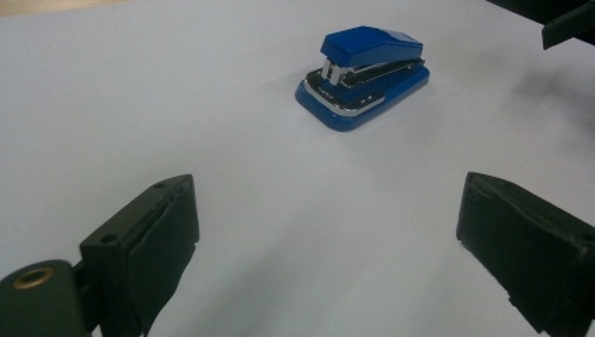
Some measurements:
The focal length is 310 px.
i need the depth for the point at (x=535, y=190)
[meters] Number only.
0.22
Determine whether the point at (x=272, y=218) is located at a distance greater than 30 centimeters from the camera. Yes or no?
No
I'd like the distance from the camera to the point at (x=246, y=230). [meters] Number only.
0.16
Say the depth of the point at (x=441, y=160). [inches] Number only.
9
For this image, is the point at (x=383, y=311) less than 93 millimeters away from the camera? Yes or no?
No
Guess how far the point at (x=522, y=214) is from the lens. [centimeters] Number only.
7
